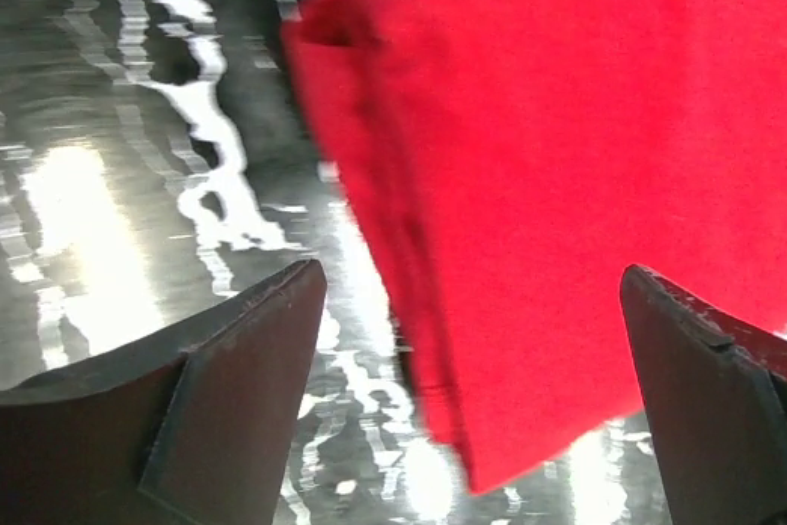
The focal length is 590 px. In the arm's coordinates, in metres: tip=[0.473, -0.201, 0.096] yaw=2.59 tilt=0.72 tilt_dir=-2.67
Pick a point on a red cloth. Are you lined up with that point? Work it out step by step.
Red cloth: pixel (554, 98)
Going straight down, the gripper lands at: (402, 220)
Offset right in the picture ≈ 0.055 m
Offset up in the picture ≈ 0.040 m
Picture right, in the arm's axes = (cos(yaw), sin(yaw)) = (cos(2.59), sin(2.59)) = (-0.852, 0.524)
Picture up, in the arm's axes = (-sin(yaw), cos(yaw)) = (-0.524, -0.852)
Move = offset right × picture right + offset up × picture up = 0.055 × (-0.852, 0.524) + 0.040 × (-0.524, -0.852) = (-0.068, -0.005) m
New position = tip + move = (0.473, -0.201) + (-0.068, -0.005) = (0.405, -0.206) m
Length of the move = √((-0.068)² + (-0.005)²) = 0.068 m
Lined up (within 0.02 m)? 0.068 ≥ 0.02, so no
